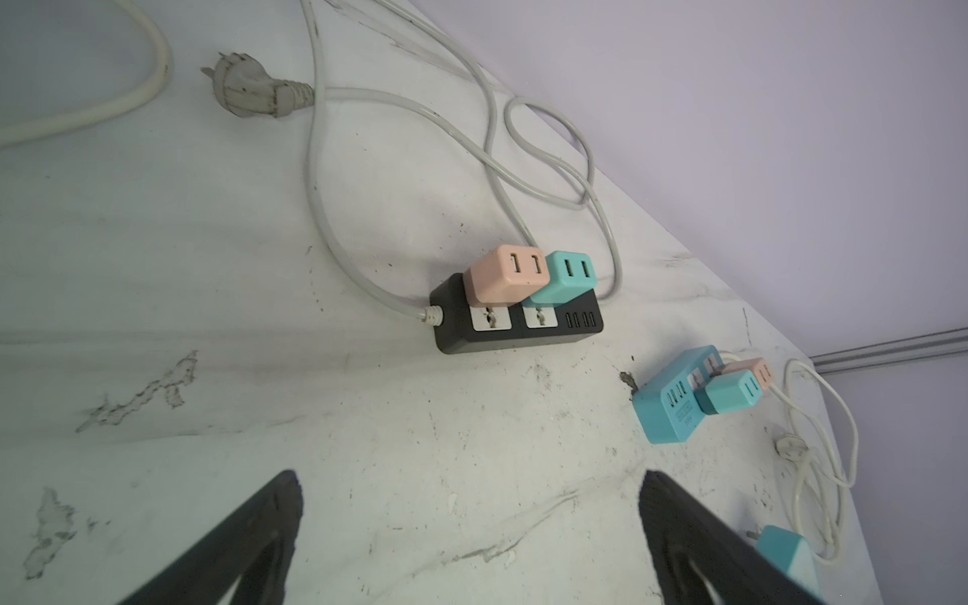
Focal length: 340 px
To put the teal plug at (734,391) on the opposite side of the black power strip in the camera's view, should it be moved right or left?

left

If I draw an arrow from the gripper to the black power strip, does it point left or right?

right

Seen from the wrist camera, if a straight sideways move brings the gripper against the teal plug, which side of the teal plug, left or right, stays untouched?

right

